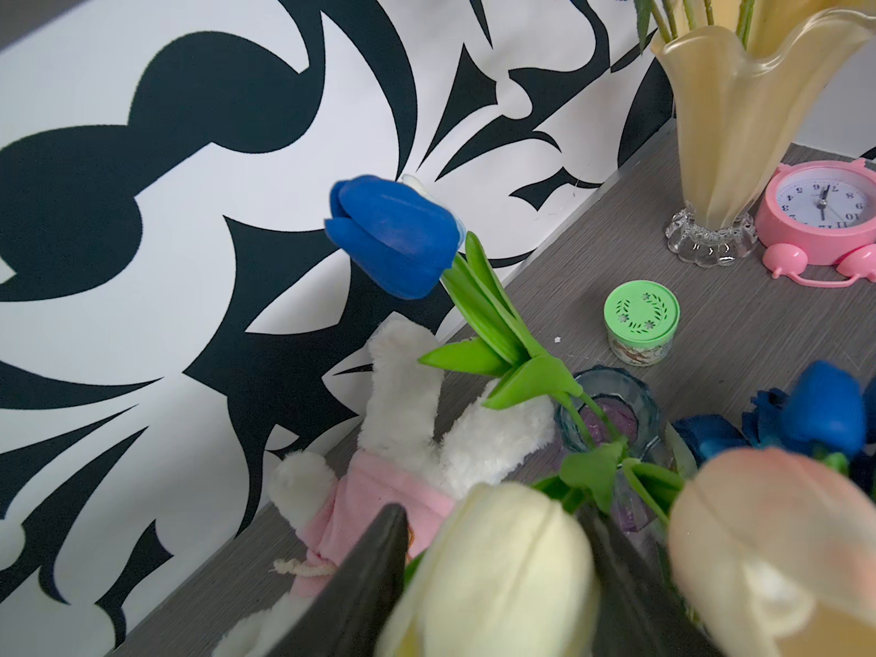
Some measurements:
Please estimate the fingertips' distance from the plush rabbit at x=405, y=431. Answer: About 0.23 m
